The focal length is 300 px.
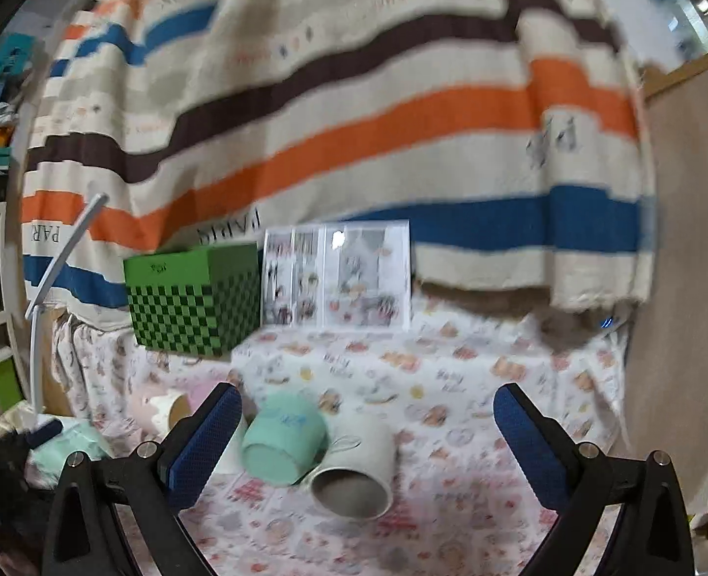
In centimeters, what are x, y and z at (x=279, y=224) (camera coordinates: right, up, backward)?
(-12.1, 10.2, -47.4)

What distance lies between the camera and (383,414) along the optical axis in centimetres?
34.8

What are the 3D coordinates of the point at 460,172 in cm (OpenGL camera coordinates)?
(12.4, 13.7, -32.3)

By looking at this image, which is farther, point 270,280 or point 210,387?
point 270,280

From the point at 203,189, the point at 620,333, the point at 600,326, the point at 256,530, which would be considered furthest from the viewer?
the point at 203,189

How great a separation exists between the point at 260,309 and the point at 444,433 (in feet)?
1.064

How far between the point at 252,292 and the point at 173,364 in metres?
0.167

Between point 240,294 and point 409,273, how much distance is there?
0.244 metres

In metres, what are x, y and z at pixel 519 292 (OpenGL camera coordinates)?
(0.260, -0.005, -0.427)

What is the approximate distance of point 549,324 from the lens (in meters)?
0.374

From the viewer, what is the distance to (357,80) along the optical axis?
0.368 m

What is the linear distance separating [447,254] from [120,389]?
24.80 inches

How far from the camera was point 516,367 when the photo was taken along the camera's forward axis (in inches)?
12.08

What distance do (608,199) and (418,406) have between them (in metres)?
0.312

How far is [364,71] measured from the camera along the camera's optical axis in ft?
1.178

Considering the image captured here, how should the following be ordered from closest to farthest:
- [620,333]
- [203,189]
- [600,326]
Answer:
1. [620,333]
2. [600,326]
3. [203,189]

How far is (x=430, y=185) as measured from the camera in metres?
0.368

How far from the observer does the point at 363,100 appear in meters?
0.379

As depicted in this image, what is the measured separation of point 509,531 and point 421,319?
12.23 inches

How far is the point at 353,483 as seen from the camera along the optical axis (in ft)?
0.984

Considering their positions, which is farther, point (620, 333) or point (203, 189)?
point (203, 189)

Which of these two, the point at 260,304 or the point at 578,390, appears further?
the point at 260,304

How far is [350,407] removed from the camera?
352 mm
